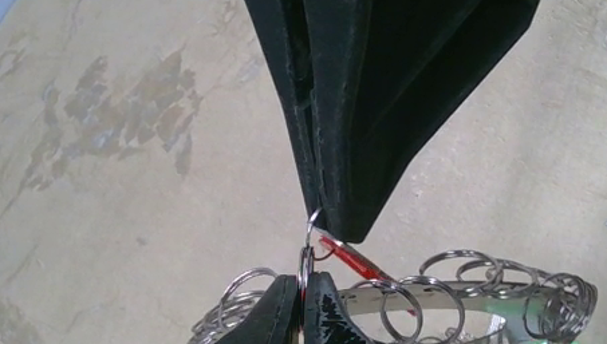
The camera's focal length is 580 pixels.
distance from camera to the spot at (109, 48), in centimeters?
50.7 cm or so.
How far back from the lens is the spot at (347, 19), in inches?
4.3 in, roughly.
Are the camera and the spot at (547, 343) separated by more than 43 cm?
no
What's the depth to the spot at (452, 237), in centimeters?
The spot at (452, 237) sits about 30.0 cm away.
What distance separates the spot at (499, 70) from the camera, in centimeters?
33.1 cm, roughly.
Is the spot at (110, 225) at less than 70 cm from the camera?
yes
